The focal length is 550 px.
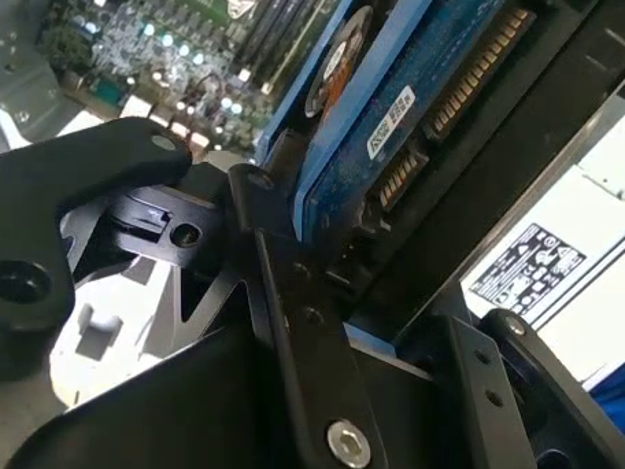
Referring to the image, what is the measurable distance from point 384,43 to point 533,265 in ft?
0.904

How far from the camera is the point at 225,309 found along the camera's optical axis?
0.324 ft

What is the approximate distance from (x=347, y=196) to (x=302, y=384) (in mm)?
52

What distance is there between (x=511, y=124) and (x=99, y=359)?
0.646 meters

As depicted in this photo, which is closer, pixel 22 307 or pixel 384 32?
pixel 22 307

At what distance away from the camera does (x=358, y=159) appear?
117 millimetres

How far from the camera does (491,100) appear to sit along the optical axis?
0.093m

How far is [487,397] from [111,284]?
0.537 m

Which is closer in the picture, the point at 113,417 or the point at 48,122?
the point at 113,417

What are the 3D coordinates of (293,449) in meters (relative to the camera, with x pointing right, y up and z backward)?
(-0.002, -0.025, -0.065)

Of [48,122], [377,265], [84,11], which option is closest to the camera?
[377,265]

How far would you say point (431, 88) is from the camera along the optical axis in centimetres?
10.1

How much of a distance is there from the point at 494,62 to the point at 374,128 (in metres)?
0.031

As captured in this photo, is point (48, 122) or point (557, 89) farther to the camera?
point (48, 122)

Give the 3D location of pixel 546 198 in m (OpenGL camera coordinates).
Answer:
(0.144, 0.023, -0.332)

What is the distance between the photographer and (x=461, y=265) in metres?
0.106

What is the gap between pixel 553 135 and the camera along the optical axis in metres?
0.091

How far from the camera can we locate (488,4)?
3.65 inches

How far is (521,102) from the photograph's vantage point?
91 mm

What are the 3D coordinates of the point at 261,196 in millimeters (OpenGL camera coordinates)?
(-11, 8, -116)

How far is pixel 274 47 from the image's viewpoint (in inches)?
16.59

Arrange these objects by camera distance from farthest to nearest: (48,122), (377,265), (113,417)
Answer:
1. (48,122)
2. (377,265)
3. (113,417)

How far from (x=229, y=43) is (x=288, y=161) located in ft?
0.997
